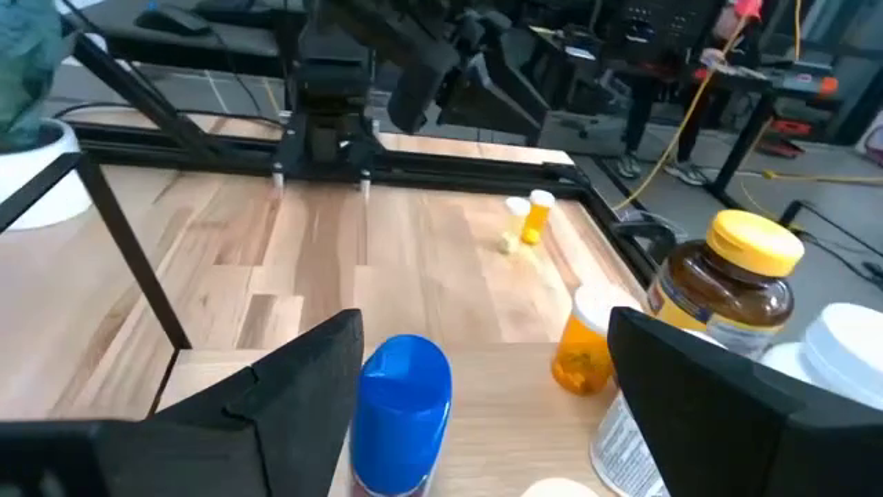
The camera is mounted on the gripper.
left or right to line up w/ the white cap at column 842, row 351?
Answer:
Right
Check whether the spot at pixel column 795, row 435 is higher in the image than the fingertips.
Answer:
No
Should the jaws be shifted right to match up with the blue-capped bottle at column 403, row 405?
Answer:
No
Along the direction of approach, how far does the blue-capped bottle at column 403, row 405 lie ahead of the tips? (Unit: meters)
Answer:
Approximately 0.045 meters
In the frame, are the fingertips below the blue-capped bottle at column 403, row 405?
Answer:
No
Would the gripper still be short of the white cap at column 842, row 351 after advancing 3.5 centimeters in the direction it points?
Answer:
Yes
